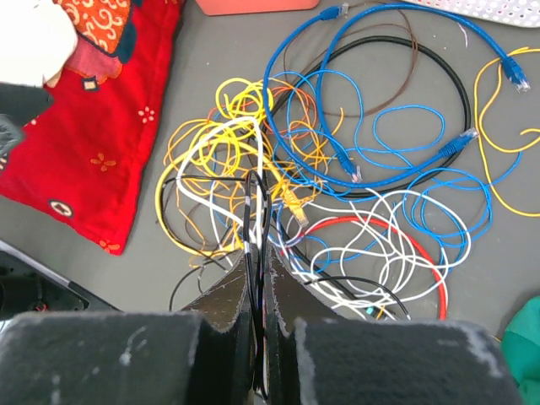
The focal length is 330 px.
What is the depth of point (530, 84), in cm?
37.2
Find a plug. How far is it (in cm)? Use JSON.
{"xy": [512, 69], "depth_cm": 36.9}
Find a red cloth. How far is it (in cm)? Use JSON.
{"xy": [81, 158], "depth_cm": 43.9}
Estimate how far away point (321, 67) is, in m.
0.426
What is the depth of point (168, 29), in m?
0.472
